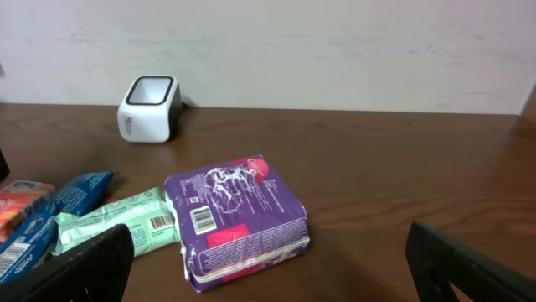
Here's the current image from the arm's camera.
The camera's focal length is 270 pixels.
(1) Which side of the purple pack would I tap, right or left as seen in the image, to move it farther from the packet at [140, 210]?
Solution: left
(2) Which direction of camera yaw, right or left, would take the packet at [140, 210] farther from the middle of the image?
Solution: right
